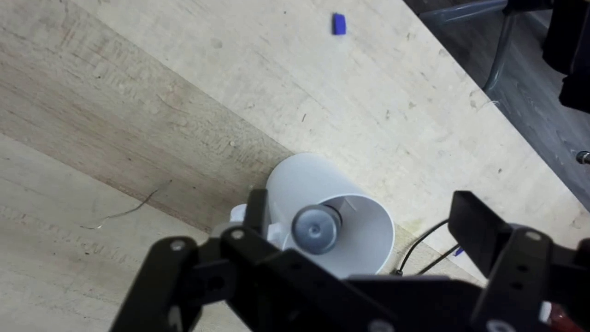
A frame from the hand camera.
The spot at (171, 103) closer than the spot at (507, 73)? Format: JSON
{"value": true}

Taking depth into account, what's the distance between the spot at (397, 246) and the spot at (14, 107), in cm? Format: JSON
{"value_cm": 31.5}

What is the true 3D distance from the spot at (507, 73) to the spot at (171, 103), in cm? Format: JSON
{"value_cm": 145.4}

